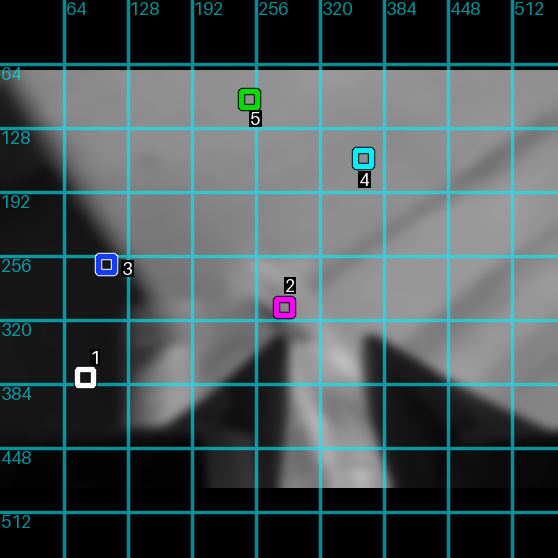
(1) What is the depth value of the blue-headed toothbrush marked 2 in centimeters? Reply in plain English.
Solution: The depth is 13.6 centimetres.
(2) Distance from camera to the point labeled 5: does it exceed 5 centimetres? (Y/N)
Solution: Y
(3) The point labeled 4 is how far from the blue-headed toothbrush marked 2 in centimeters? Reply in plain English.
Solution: Just about 6.2 centimetres.
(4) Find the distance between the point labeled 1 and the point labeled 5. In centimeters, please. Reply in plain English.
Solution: It's about 10.2 centimetres.
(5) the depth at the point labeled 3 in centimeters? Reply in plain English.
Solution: I'd say 11.5 centimetres.
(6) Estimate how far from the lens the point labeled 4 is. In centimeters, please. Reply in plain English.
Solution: 13.9 centimetres from the camera.
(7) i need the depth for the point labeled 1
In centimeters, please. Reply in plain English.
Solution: Around 11.7 centimetres.
